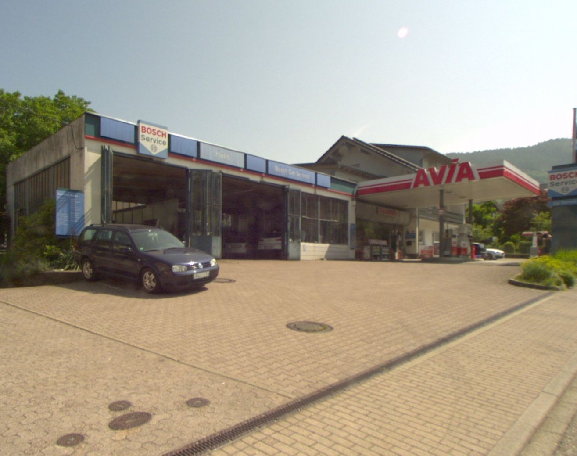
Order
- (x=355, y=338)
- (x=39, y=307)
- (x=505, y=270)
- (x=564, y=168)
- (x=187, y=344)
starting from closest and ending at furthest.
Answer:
1. (x=187, y=344)
2. (x=355, y=338)
3. (x=39, y=307)
4. (x=505, y=270)
5. (x=564, y=168)

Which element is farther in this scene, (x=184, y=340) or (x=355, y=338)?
(x=355, y=338)

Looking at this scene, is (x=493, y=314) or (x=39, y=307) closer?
(x=39, y=307)

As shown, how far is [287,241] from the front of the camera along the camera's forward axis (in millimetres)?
20556

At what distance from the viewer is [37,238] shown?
12.3 metres

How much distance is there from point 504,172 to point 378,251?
30.5 feet

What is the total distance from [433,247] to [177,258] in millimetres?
28768

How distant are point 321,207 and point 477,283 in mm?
13450

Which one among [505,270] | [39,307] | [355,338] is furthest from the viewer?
[505,270]

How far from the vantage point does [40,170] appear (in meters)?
15.7

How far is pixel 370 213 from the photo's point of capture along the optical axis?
88.6 ft

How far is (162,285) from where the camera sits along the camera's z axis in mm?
8165

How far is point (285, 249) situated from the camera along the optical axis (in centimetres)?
2049

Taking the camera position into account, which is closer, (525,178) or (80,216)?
(80,216)

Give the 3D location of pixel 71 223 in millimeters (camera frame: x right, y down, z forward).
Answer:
(-7047, -174, 12173)

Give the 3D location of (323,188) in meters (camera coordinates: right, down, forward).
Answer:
(1.77, -2.14, 23.13)

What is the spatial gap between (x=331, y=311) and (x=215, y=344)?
9.62 feet

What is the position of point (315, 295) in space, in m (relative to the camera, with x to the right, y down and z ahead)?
(0.58, 1.61, 9.54)

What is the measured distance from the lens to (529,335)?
6.99 metres

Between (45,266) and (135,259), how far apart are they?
4.93m

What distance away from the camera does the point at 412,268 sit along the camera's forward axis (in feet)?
53.1

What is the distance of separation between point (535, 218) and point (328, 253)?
36.5 m

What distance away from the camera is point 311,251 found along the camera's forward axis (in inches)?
869
